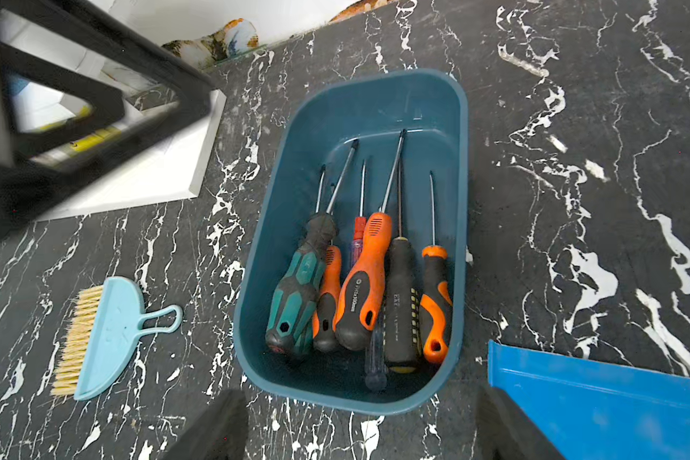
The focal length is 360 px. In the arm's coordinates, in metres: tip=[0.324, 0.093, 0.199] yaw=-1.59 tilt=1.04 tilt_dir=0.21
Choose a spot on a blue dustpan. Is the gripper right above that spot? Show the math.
Blue dustpan: at (646, 430)
Spot straight below the gripper: (462, 423)
Error right in the image ≈ 0.104 m
Error up in the image ≈ -0.004 m
Image right, in the arm's axes = (cos(yaw), sin(yaw)) = (cos(-1.59), sin(-1.59)) = (-0.019, -1.000)
Image up, in the arm's axes = (-sin(yaw), cos(yaw)) = (1.000, -0.019)
Move = error right × image right + error up × image up = 0.104 × (-0.019, -1.000) + (-0.004) × (1.000, -0.019) = (-0.006, -0.104) m
Target = tip + move = (0.324, 0.093) + (-0.006, -0.104) = (0.318, -0.011) m
Distance to move = √((-0.006)² + (-0.104)²) = 0.104 m
Lined up (within 0.02 m)? 0.104 ≥ 0.02, so no
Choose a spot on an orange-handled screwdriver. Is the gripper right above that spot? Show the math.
Orange-handled screwdriver: at (361, 294)
Spot straight below the gripper: (462, 423)
Error right in the image ≈ -0.055 m
Error up in the image ≈ 0.075 m
Image right, in the arm's axes = (cos(yaw), sin(yaw)) = (cos(-1.59), sin(-1.59)) = (-0.019, -1.000)
Image up, in the arm's axes = (-sin(yaw), cos(yaw)) = (1.000, -0.019)
Move = error right × image right + error up × image up = -0.055 × (-0.019, -1.000) + 0.075 × (1.000, -0.019) = (0.076, 0.054) m
Target = tip + move = (0.324, 0.093) + (0.076, 0.054) = (0.400, 0.147) m
Distance to move = √(0.076² + 0.054²) = 0.093 m
Lined up (within 0.02 m)? 0.093 ≥ 0.02, so no
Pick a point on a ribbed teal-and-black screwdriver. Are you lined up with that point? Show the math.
Ribbed teal-and-black screwdriver: at (293, 301)
Spot straight below the gripper: (462, 423)
Error right in the image ≈ -0.110 m
Error up in the image ≈ 0.075 m
Image right, in the arm's axes = (cos(yaw), sin(yaw)) = (cos(-1.59), sin(-1.59)) = (-0.019, -1.000)
Image up, in the arm's axes = (-sin(yaw), cos(yaw)) = (1.000, -0.019)
Move = error right × image right + error up × image up = -0.110 × (-0.019, -1.000) + 0.075 × (1.000, -0.019) = (0.077, 0.109) m
Target = tip + move = (0.324, 0.093) + (0.077, 0.109) = (0.401, 0.202) m
Distance to move = √(0.077² + 0.109²) = 0.133 m
Lined up (within 0.02 m)? 0.133 ≥ 0.02, so no
